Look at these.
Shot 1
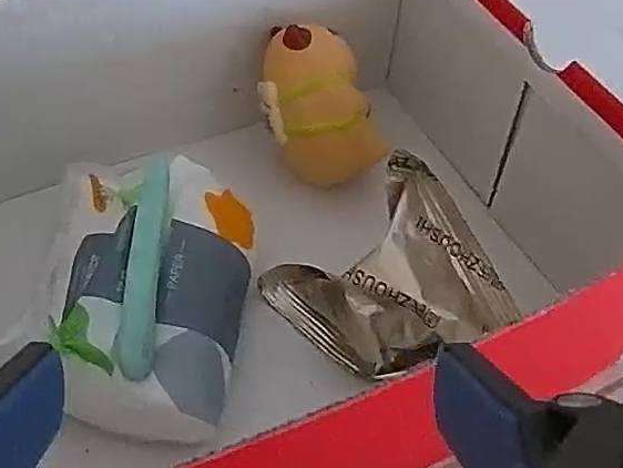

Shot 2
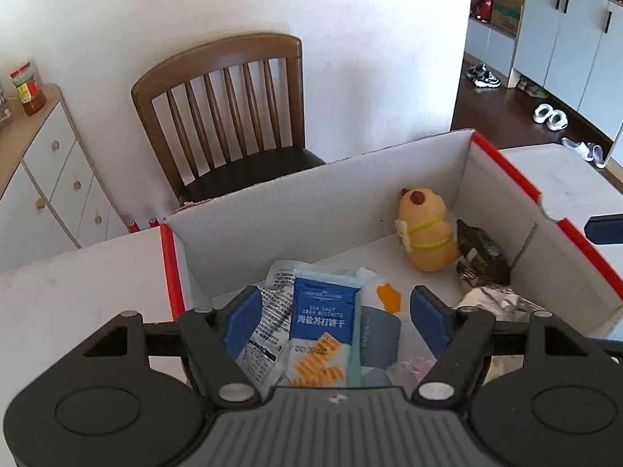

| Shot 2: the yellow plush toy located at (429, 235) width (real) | 46 millimetres |
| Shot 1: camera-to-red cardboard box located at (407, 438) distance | 253 millimetres |
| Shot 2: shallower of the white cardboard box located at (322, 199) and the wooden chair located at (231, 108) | the white cardboard box |
